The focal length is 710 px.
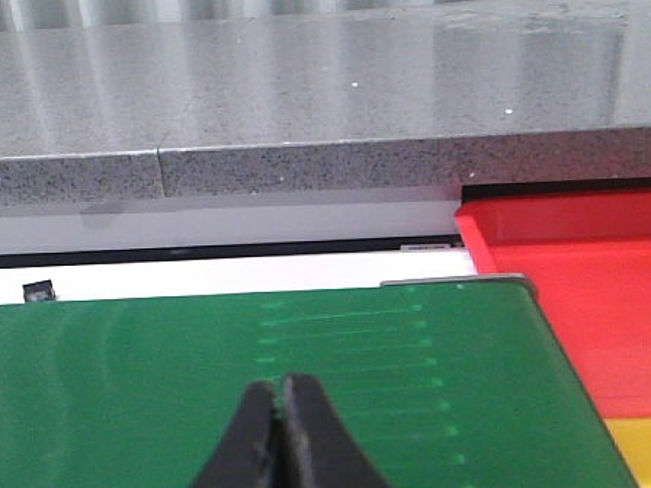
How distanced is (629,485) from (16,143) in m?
0.484

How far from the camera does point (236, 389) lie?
307 mm

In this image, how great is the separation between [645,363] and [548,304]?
2.99 inches

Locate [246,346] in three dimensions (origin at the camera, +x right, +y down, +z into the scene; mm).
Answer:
(-37, 48, 335)

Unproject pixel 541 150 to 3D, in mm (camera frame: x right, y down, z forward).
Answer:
(150, -66, 514)

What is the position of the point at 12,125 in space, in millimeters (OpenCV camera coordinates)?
(-267, -101, 596)

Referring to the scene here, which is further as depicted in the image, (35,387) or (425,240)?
(425,240)

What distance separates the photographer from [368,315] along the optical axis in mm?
354

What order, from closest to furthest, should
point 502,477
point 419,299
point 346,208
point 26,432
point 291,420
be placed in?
point 291,420, point 502,477, point 26,432, point 419,299, point 346,208

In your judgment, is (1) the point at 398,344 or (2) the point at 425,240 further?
(2) the point at 425,240

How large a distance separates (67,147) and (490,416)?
0.388m

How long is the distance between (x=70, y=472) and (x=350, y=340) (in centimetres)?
13.5

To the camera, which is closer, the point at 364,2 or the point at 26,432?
the point at 26,432

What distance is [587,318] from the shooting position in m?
0.465

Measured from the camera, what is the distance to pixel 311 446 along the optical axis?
90mm

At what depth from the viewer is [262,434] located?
0.092 metres

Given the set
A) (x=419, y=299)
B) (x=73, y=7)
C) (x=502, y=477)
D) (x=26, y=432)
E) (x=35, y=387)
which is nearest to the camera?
(x=502, y=477)

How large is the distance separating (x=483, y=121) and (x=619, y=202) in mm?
115

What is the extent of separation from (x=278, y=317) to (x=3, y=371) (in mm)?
131

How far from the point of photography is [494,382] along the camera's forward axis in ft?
1.000

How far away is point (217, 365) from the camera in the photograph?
322 millimetres

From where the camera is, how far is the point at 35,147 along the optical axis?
21.12 inches

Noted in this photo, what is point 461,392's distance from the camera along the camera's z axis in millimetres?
300
